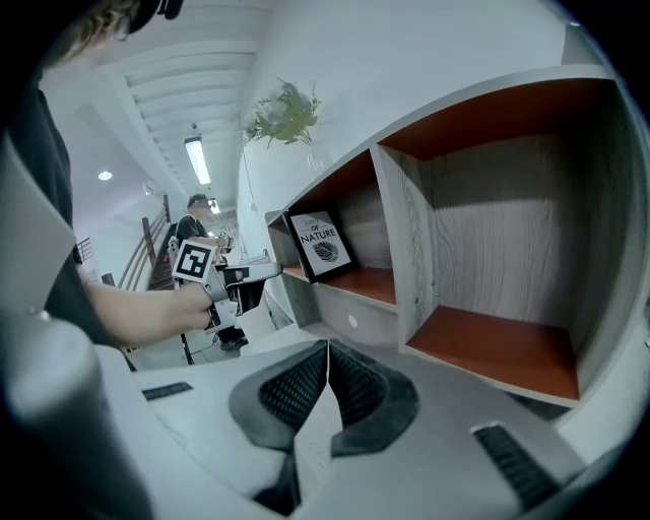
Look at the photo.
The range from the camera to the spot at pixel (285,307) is 166.5 cm.
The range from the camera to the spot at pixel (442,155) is 17.8 cm.
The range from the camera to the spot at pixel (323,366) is 9.7 cm.
